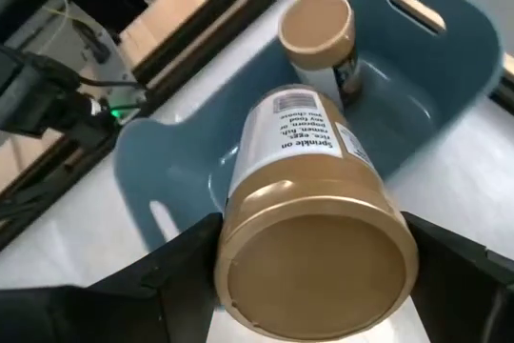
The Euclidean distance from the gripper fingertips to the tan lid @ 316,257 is 2.4 cm.
